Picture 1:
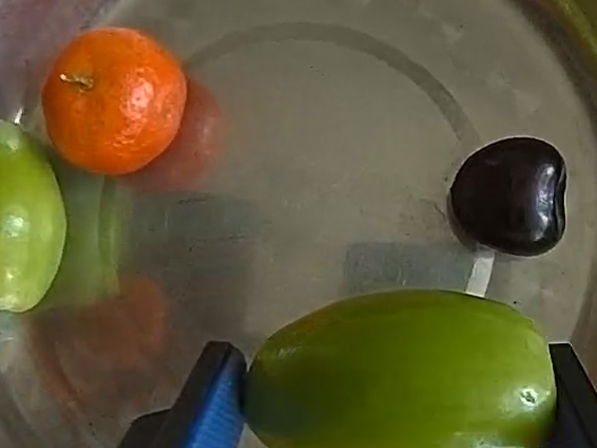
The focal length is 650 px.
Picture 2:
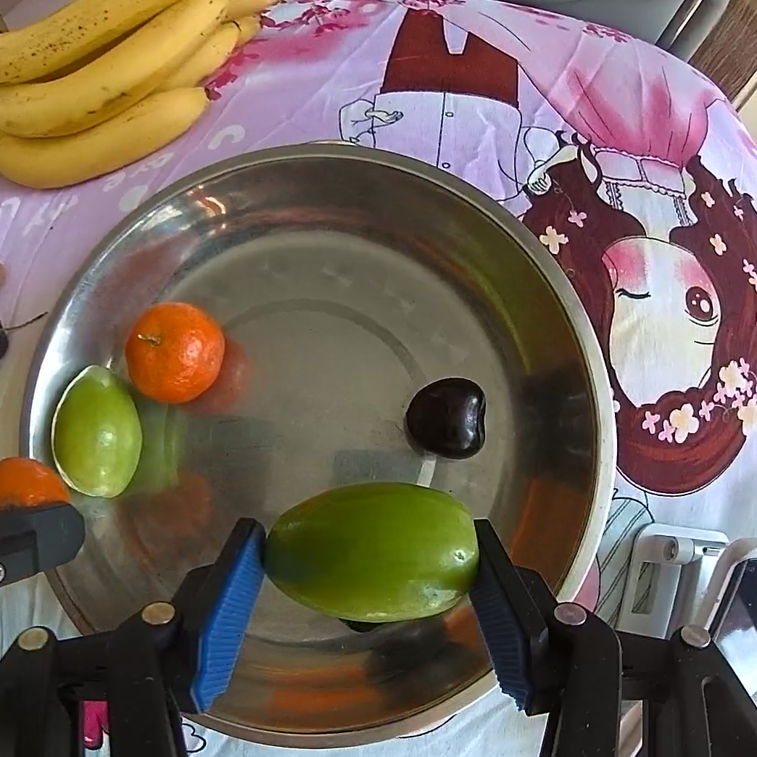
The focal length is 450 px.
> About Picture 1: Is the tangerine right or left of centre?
left
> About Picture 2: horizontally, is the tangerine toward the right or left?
left
